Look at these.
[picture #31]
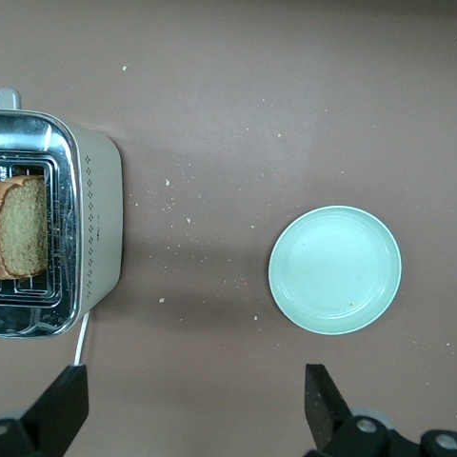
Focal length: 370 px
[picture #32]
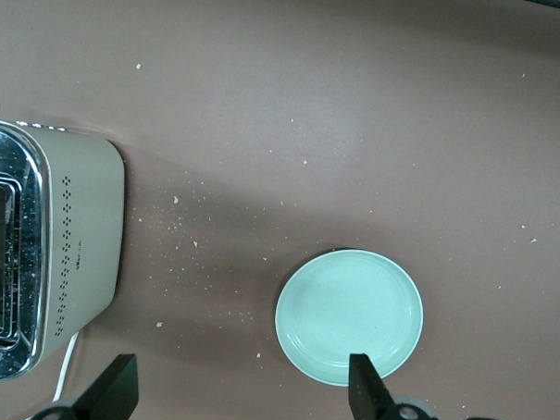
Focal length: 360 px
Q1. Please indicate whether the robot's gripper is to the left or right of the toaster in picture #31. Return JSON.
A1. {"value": "right"}

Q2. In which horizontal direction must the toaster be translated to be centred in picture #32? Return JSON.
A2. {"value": "right"}

